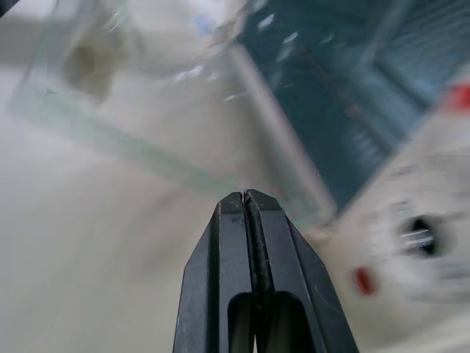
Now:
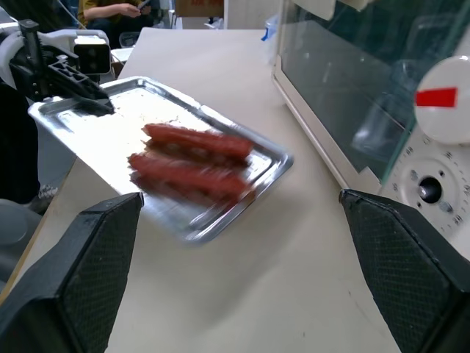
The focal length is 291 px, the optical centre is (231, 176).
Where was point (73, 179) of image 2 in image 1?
out of view
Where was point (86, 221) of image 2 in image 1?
on the gripper
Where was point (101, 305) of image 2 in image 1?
on the gripper
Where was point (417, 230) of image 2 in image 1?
on the gripper
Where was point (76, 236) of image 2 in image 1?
on the gripper
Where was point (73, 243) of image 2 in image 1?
on the gripper
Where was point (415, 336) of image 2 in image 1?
on the gripper
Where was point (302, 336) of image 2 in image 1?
out of view
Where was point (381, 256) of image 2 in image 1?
on the gripper
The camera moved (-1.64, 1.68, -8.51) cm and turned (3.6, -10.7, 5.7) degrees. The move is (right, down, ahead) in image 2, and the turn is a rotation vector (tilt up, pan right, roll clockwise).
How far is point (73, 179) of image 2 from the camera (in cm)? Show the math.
In image 1: out of view, so can't triangulate
Estimated depth ~ 26.8 cm
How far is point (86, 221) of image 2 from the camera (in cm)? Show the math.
In image 1: it moves with the camera, so can't triangulate
Estimated depth ~ 7.2 cm
